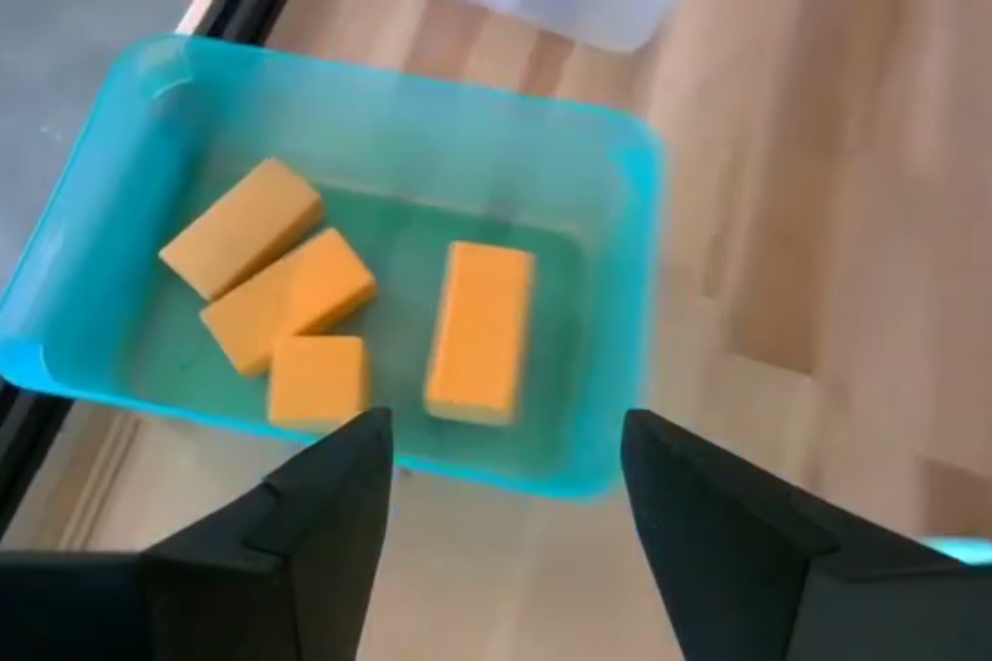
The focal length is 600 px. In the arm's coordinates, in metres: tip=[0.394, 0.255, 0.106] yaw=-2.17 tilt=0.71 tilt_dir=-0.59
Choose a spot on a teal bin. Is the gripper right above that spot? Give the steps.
Teal bin: at (56, 276)
Spot straight below the gripper: (494, 501)
Offset right in the picture ≈ -0.138 m
Offset up in the picture ≈ 0.062 m
Picture right, in the arm's axes = (cos(yaw), sin(yaw)) = (cos(-2.17), sin(-2.17)) = (-0.564, -0.826)
Picture up, in the arm's axes = (-sin(yaw), cos(yaw)) = (0.826, -0.564)
Move = offset right × picture right + offset up × picture up = -0.138 × (-0.564, -0.826) + 0.062 × (0.826, -0.564) = (0.129, 0.079) m
New position = tip + move = (0.394, 0.255) + (0.129, 0.079) = (0.523, 0.334) m
Distance to move = √(0.129² + 0.079²) = 0.151 m
Lined up (within 0.02 m)? 0.151 ≥ 0.02, so no
